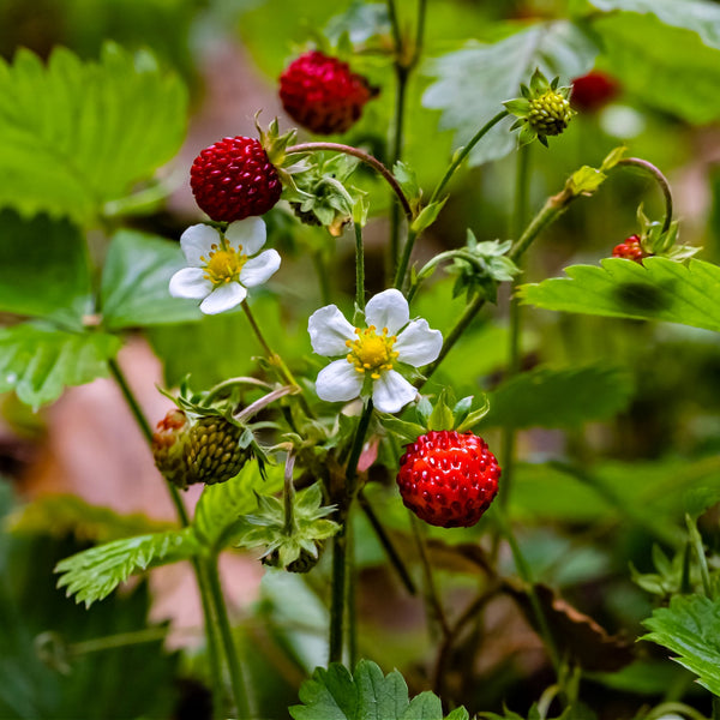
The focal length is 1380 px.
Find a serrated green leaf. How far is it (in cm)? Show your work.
Position in the image: (502, 81)
Edges: (441, 119), (581, 29)
Size in pixels = sqrt((581 - 441)^2 + (119 - 29)^2) = 166 px
Real size: about 2.9 cm
Depth = focal length * real size / size in pixels = 1380 * 2.9 / 166 = 24.1 cm
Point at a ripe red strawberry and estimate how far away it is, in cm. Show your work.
Position in the image: (448, 478)
Edges: (400, 469), (497, 486)
Size in pixels = sqrt((497 - 400)^2 + (486 - 469)^2) = 98 px
Real size: about 1.2 cm
Depth = focal length * real size / size in pixels = 1380 * 1.2 / 98 = 16.9 cm
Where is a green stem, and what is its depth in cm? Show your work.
Position in the image: (515, 318)
Edges: (504, 502), (526, 145)
Size in pixels = sqrt((526 - 504)^2 + (502 - 145)^2) = 358 px
Real size: about 6.4 cm
Depth = focal length * real size / size in pixels = 1380 * 6.4 / 358 = 24.7 cm
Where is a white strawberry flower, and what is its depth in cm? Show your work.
Position in the image: (372, 352)
Edges: (319, 372), (442, 336)
Size in pixels = sqrt((442 - 319)^2 + (372 - 336)^2) = 128 px
Real size: about 1.6 cm
Depth = focal length * real size / size in pixels = 1380 * 1.6 / 128 = 17.2 cm
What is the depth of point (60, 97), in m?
0.25
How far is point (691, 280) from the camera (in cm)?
18.2
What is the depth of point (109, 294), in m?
0.25
